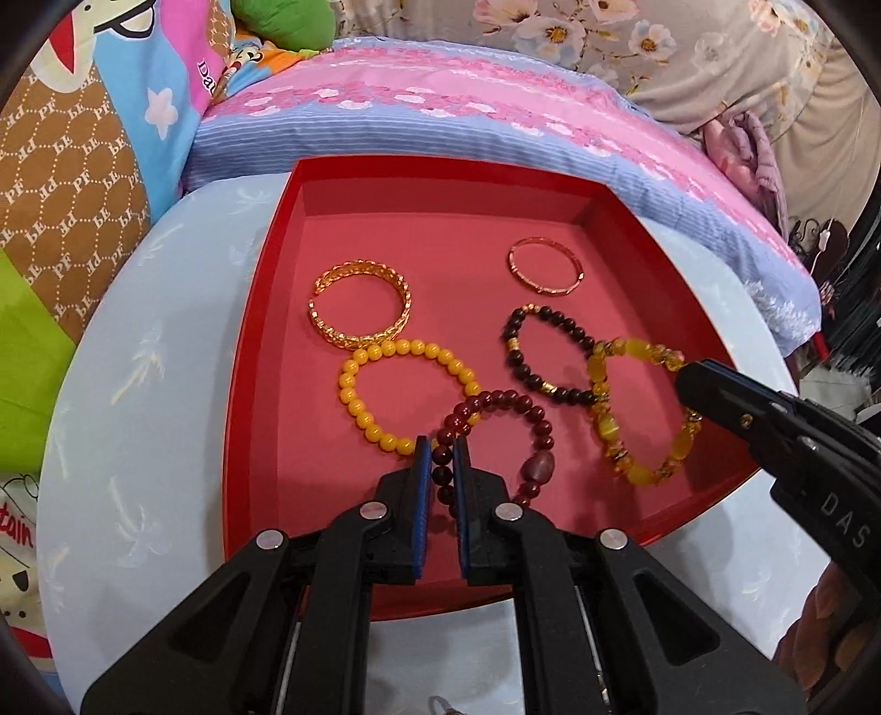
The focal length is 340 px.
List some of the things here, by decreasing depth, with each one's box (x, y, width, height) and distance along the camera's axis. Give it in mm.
- pink blue bedding: [184, 37, 636, 317]; 311 mm
- black bead bracelet: [501, 304, 95, 103]; 171 mm
- gold bangle: [308, 260, 104, 90]; 161 mm
- red tray: [224, 156, 530, 462]; 132 mm

